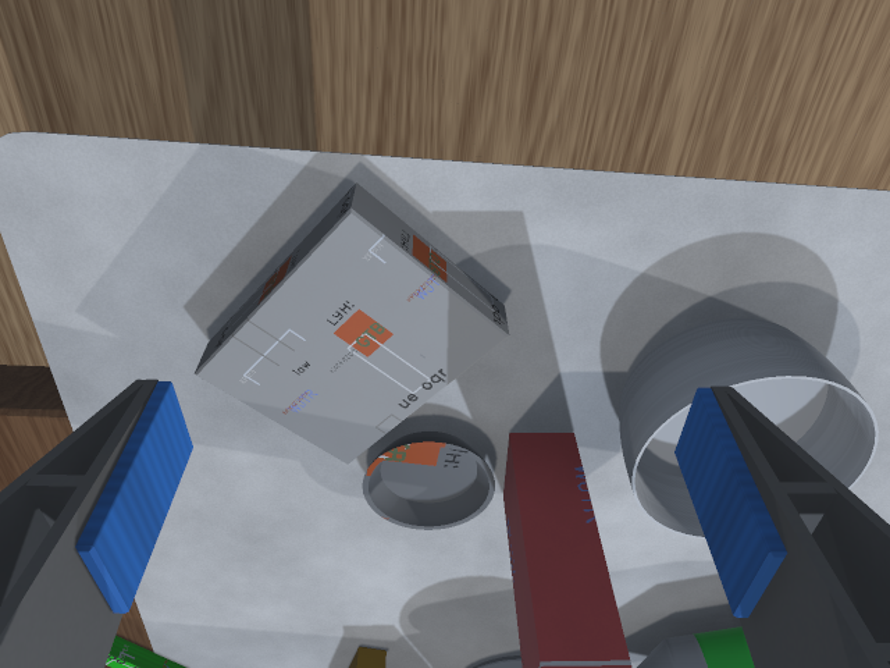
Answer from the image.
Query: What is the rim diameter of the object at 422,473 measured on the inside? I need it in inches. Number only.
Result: 2
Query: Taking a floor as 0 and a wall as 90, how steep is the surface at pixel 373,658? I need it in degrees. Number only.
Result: 90
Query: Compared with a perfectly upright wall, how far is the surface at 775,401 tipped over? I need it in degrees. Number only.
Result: 90
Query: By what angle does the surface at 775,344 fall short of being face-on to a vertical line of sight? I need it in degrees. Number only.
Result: 85
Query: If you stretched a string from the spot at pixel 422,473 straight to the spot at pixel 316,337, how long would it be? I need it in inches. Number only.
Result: 4
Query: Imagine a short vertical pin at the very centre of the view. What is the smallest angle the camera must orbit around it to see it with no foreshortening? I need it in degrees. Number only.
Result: 53
